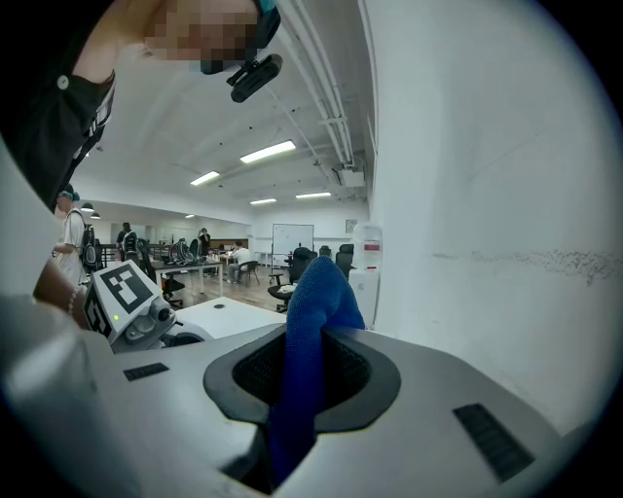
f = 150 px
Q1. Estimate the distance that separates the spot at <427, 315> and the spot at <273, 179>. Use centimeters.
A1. 524.5

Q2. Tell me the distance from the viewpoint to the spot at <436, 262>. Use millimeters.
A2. 257

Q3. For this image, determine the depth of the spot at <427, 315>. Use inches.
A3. 10.3

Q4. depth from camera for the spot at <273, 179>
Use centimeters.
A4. 463.6

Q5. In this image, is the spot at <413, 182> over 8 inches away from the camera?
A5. Yes

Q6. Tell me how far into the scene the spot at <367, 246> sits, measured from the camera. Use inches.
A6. 52.8

